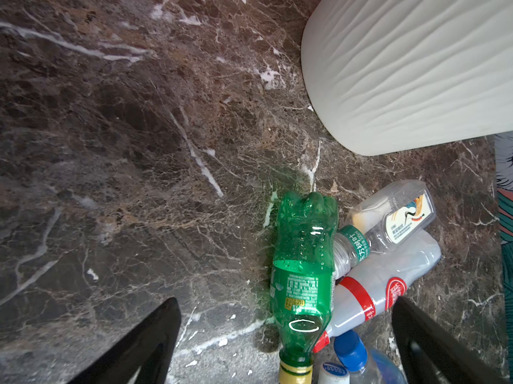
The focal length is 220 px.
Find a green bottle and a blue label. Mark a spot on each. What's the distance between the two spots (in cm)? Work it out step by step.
Green bottle: at (302, 271), depth ≈ 18.5 cm
Blue label: at (336, 370), depth ≈ 21.8 cm
Gap across the image ≈ 11.2 cm
Depth gap = 21.8 − 18.5 = 3.3 cm
Total distance = √(gap across the image² + depth gap²) = √(11.2² + 3.3²) = 11.7 cm
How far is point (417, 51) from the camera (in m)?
0.166
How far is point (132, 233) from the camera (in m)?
0.173
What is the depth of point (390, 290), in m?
0.241
